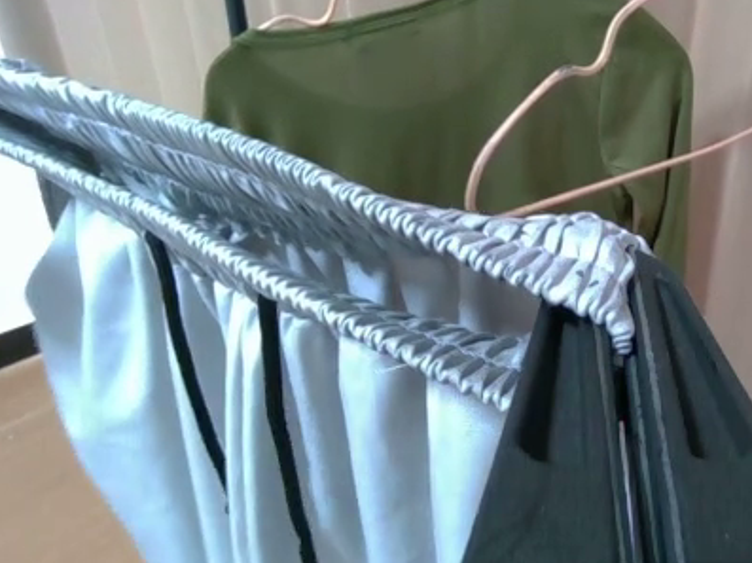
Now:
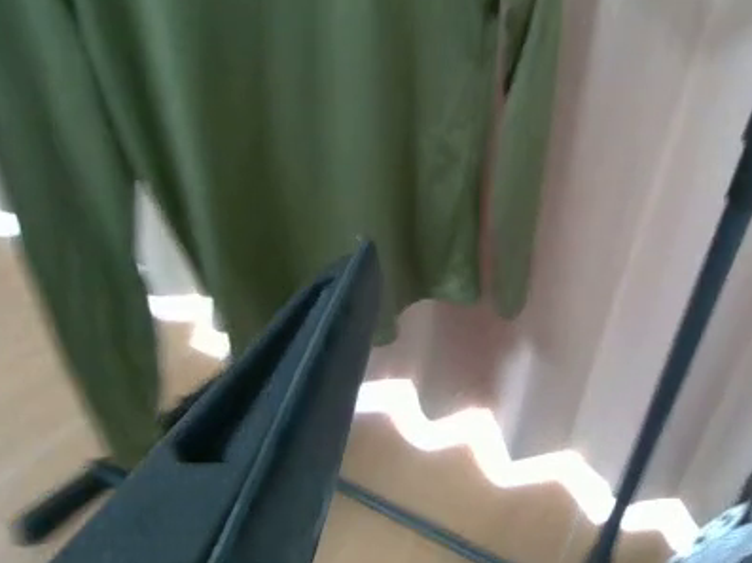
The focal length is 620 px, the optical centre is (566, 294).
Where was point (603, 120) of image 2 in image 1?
[738, 282]
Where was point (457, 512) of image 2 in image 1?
out of view
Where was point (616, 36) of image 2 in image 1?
[746, 209]
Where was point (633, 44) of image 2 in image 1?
out of view
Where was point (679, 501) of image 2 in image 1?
out of view
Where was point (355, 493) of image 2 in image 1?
out of view
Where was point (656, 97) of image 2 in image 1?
out of view
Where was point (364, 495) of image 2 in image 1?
out of view
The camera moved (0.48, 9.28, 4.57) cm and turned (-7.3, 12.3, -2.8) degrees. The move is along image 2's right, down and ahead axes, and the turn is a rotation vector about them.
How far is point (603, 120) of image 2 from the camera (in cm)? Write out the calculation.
In image 1: (738, 282)
Lens distortion: small
With the camera's turn undone = (738, 282) rotated by (7.3, -12.3, 2.8) degrees = (604, 209)
Parallax in y = 209 − 120 = 89 px
Pixels from centre = 209 − 294 = -85 px
Depth = (focal length × move down − pixels from centre × move ahead) ÷ parallax = (620 × 9.28 − (-85) × 4.57) ÷ 89 = (5753.6 − (-388.45)) ÷ 89 = 6142.05 ÷ 89 = 69.0 cm
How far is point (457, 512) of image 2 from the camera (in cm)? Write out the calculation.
In image 1: out of view, so can't triangulate
Estimated depth ≈ 91.2 cm
